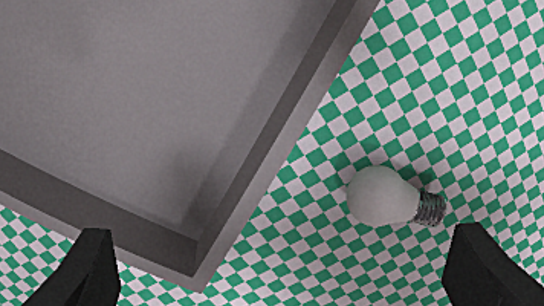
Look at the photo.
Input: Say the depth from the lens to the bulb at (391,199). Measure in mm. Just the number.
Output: 212
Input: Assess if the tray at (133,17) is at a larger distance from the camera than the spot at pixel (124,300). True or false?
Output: False
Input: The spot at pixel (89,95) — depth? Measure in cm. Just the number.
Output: 20.9
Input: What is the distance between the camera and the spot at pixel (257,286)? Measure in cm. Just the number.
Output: 26.7
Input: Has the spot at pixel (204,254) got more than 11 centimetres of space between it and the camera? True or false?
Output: True
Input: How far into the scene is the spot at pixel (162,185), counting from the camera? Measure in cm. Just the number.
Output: 23.1
